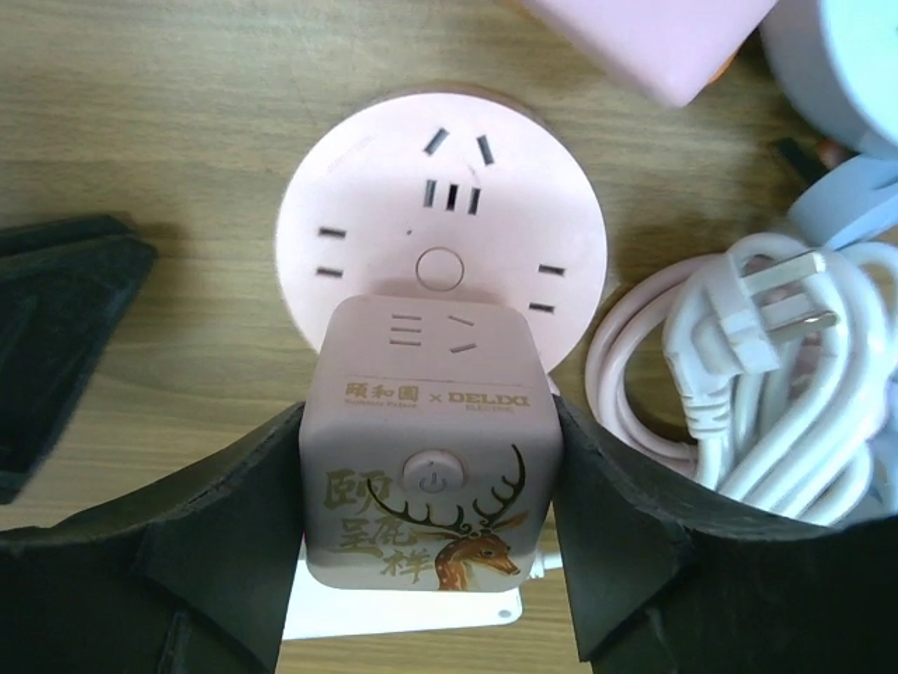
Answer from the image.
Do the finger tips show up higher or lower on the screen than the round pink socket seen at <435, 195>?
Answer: lower
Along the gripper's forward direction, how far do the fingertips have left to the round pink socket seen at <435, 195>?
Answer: 2.0 in
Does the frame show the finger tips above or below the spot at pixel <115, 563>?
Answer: above
